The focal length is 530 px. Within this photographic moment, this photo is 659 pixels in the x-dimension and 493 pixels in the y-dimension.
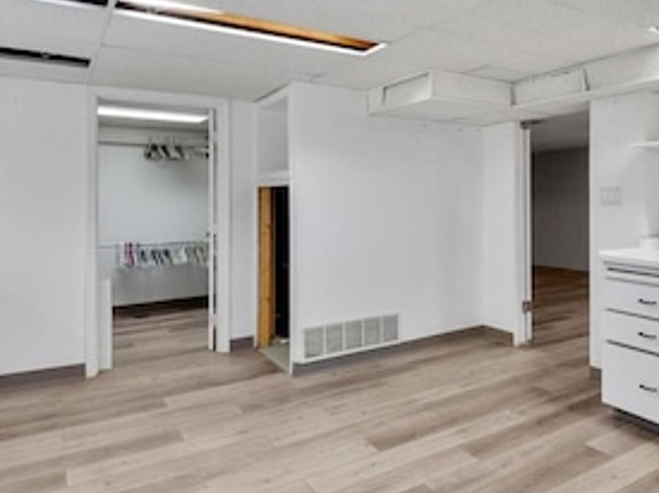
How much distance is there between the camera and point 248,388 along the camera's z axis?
395 centimetres

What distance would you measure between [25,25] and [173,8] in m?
0.77

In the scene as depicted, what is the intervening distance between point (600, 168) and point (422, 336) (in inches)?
84.3

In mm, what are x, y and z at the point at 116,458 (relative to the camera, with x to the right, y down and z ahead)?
(-982, 1037, 3040)

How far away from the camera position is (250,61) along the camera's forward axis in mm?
3503

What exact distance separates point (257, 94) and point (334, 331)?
6.75 feet

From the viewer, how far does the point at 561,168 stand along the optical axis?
9032mm

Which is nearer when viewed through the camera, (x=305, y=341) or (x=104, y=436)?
(x=104, y=436)

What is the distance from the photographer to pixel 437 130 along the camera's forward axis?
4.68 m

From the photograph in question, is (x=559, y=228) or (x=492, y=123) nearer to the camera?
(x=492, y=123)

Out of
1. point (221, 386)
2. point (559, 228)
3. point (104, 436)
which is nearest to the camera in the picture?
point (104, 436)

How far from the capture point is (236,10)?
8.50 ft

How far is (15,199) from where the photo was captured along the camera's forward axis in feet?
14.2

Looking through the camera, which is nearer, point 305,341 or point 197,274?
point 305,341

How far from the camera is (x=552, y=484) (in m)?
2.28

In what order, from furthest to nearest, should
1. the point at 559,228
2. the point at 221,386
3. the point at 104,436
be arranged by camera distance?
the point at 559,228
the point at 221,386
the point at 104,436

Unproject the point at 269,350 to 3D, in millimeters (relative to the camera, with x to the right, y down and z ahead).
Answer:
(-409, 865, 4841)

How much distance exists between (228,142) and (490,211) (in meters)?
2.44

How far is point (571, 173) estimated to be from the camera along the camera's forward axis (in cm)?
883

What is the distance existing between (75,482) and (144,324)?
344 cm

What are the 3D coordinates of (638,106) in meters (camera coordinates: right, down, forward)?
(2.08, -0.94, 3.09)

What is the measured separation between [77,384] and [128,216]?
10.0 ft

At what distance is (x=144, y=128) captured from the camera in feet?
22.3
